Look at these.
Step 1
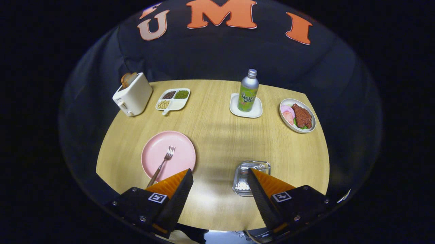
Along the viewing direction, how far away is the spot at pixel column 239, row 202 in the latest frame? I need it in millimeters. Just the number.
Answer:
239
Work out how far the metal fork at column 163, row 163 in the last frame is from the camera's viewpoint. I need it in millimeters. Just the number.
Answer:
304
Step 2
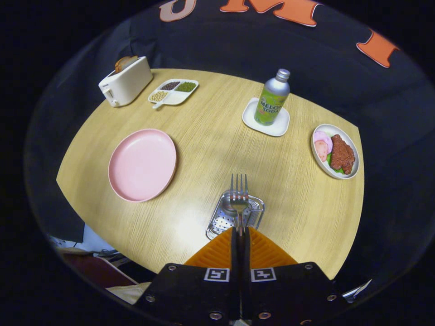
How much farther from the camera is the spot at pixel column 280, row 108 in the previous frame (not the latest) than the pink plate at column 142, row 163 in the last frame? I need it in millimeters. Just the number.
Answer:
61
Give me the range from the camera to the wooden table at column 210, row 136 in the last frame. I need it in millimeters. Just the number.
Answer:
368
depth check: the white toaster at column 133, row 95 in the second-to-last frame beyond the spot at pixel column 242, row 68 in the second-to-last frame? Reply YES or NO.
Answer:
NO
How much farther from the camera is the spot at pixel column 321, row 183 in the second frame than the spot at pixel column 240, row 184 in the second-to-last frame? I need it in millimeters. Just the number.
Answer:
46
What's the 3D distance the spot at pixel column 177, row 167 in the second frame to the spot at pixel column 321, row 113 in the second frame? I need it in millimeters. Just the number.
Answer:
504
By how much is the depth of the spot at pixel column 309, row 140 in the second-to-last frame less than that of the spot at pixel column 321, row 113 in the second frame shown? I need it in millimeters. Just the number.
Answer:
63
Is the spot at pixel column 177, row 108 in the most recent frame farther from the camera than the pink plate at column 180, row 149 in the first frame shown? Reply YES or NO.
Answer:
YES
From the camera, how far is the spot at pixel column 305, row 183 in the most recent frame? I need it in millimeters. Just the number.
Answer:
306
